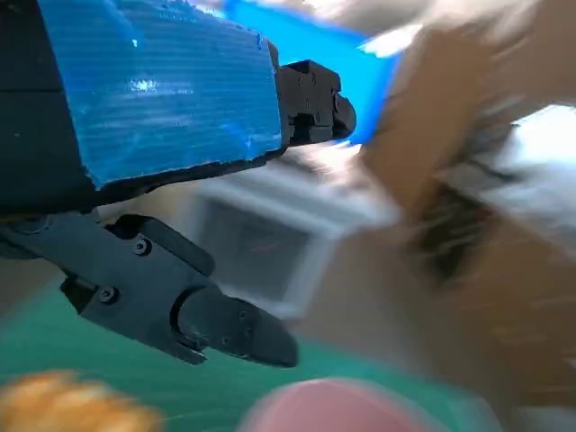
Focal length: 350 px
Question: I'm checking: the spot at pixel [432, 338] further than 4.5 m from the camera?
Answer: no

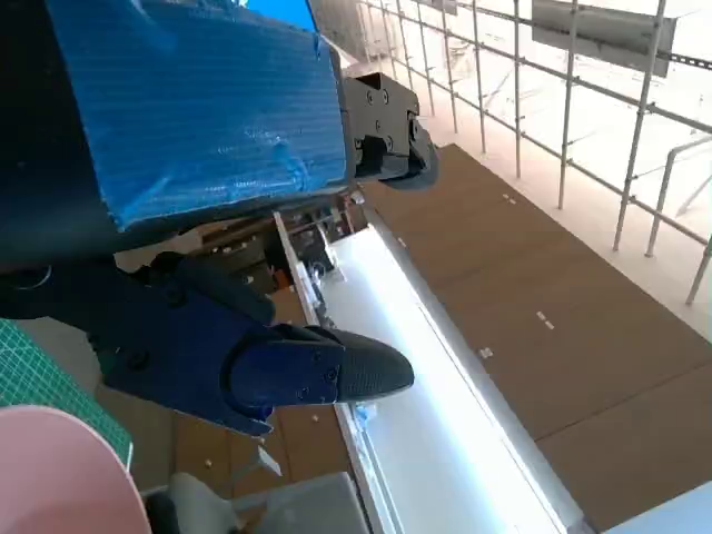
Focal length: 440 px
Question: I'm checking: the spot at pixel [486, 190] further than 1 m from the camera?
Answer: yes

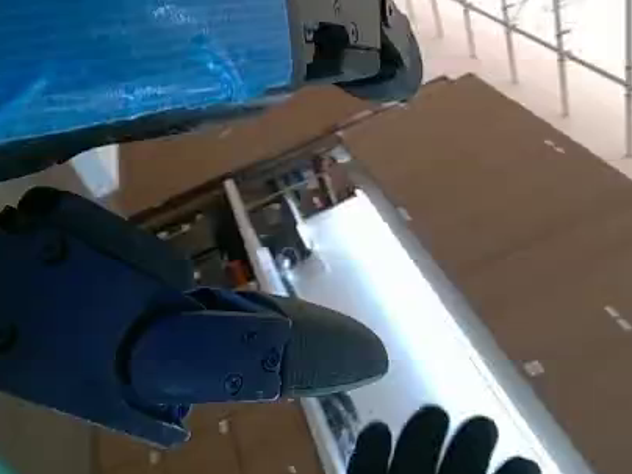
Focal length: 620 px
Question: I'm checking: the spot at pixel [485, 88] further than 6 m from the camera?
Answer: no

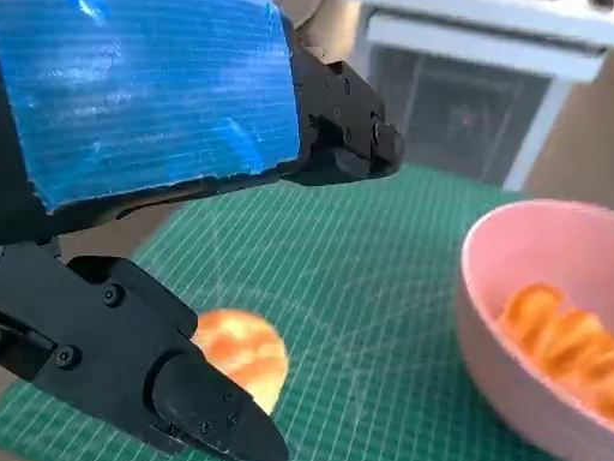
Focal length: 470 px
Question: I'm checking: the spot at pixel [597, 388] further than 0.15 m from the camera?
Answer: yes

